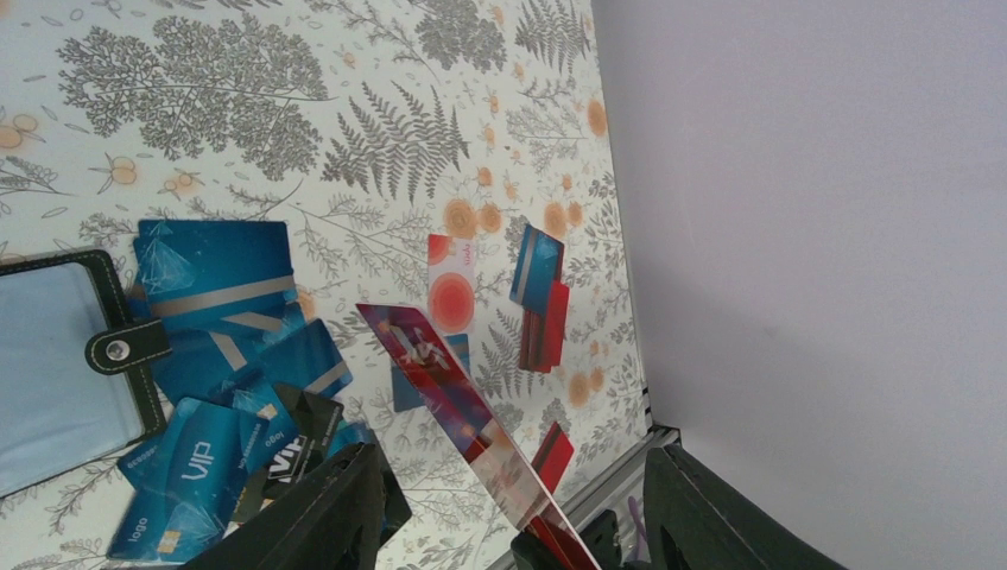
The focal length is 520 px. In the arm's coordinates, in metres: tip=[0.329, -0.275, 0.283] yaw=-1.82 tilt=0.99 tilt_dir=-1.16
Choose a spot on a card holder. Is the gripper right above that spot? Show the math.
Card holder: pixel (78, 392)
Where the gripper would land: (131, 387)
Error right in the image ≈ -0.022 m
Error up in the image ≈ 0.000 m
Image right, in the arm's axes = (cos(yaw), sin(yaw)) = (cos(-1.82), sin(-1.82)) = (-0.247, -0.969)
Image up, in the arm's axes = (-sin(yaw), cos(yaw)) = (0.969, -0.247)
Move = error right × image right + error up × image up = -0.022 × (-0.247, -0.969) + 0.000 × (0.969, -0.247) = (0.005, 0.021) m
Goal = tip + move = (0.329, -0.275) + (0.005, 0.021) = (0.334, -0.254) m
Length of the move = √(0.005² + 0.021²) = 0.022 m
Lined up (within 0.02 m)? 0.022 ≥ 0.02, so no
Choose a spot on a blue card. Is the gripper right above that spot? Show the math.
Blue card: pixel (183, 504)
Where the gripper would land: (131, 387)
Error right in the image ≈ 0.030 m
Error up in the image ≈ -0.069 m
Image right, in the arm's axes = (cos(yaw), sin(yaw)) = (cos(-1.82), sin(-1.82)) = (-0.247, -0.969)
Image up, in the arm's axes = (-sin(yaw), cos(yaw)) = (0.969, -0.247)
Move = error right × image right + error up × image up = 0.030 × (-0.247, -0.969) + (-0.069) × (0.969, -0.247) = (-0.074, -0.012) m
Goal = tip + move = (0.329, -0.275) + (-0.074, -0.012) = (0.255, -0.287) m
Length of the move = √((-0.074)² + (-0.012)²) = 0.075 m
Lined up (within 0.02 m)? 0.075 ≥ 0.02, so no
